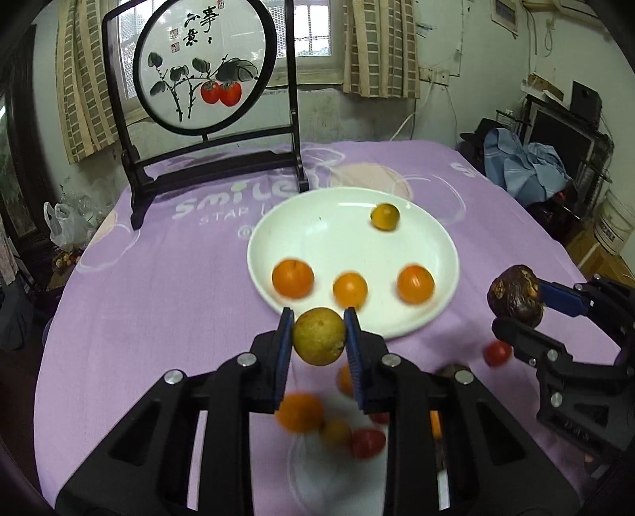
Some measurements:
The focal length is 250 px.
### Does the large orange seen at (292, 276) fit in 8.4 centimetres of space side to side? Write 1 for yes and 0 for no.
1

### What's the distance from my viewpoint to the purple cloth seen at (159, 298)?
26.1 centimetres.

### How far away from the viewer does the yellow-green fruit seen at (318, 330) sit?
10.1 centimetres.

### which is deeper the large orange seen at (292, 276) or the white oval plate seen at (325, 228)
The white oval plate.

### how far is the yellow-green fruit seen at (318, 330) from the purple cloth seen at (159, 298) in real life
25.9 centimetres.

